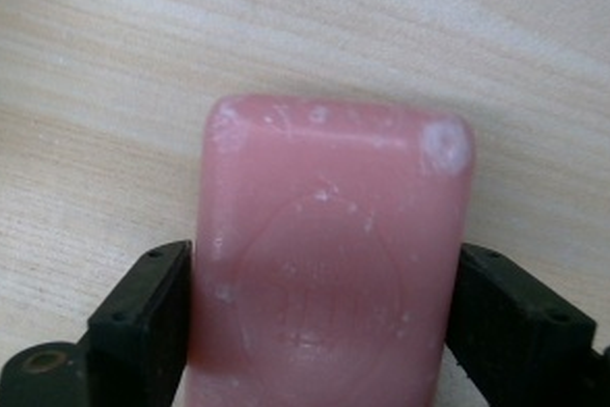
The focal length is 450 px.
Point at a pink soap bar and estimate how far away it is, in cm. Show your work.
Position in the image: (337, 177)
Endpoints: (196, 268), (449, 301)
Apparent size = √((449 - 196)² + (301 - 268)²) = 255 px
Physical size ≈ 4.7 cm
Depth = focal length · physical size / apparent size = 450 · 4.7 / 255 = 8.3 cm
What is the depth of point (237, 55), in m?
0.112
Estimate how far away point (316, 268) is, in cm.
8.1
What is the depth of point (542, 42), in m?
0.103
